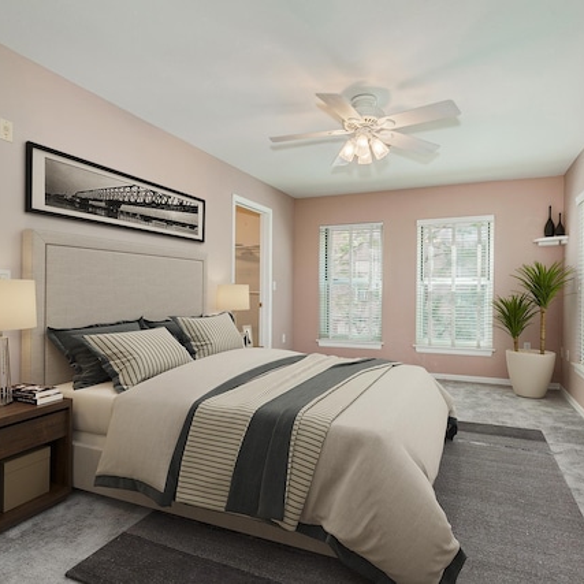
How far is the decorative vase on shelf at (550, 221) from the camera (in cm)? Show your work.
Endpoints: (550, 205), (548, 237)
Actual size ≈ 38.9 cm
Size in the image = √((550 - 548)² + (237 - 205)²) = 32 px
Focal length ≈ 410 px
Depth = focal length × actual size / size in the image = 410 × 38.9 / 32 = 498.4 cm
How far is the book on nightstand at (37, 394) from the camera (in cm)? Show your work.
Endpoints: (11, 392), (63, 397)
Actual size ≈ 28.7 cm
Size in the image = √((63 - 11)² + (397 - 392)²) = 52 px
Depth = focal length × actual size / size in the image = 410 × 28.7 / 52 = 226.3 cm
